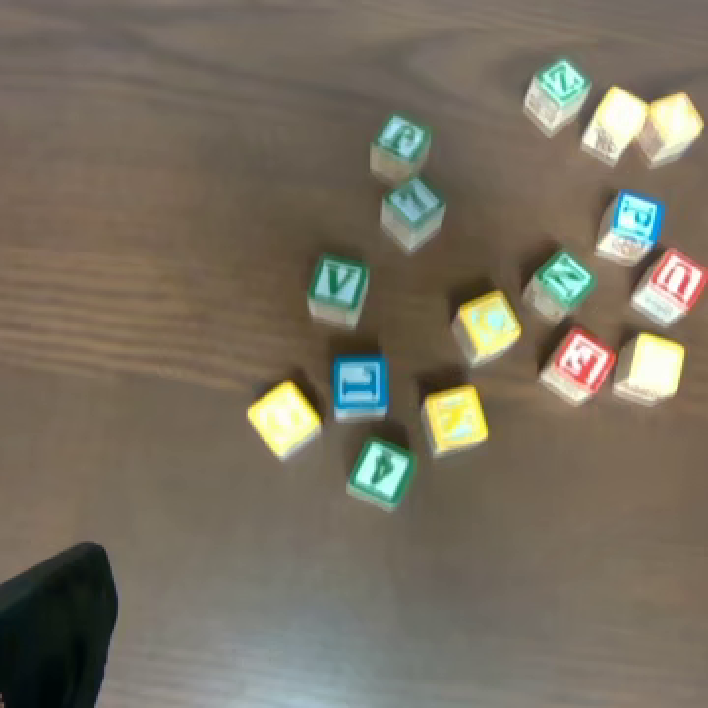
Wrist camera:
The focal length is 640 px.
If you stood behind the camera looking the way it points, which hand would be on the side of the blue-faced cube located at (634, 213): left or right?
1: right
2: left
1: right
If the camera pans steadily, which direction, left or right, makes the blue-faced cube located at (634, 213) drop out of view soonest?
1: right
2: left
2: left
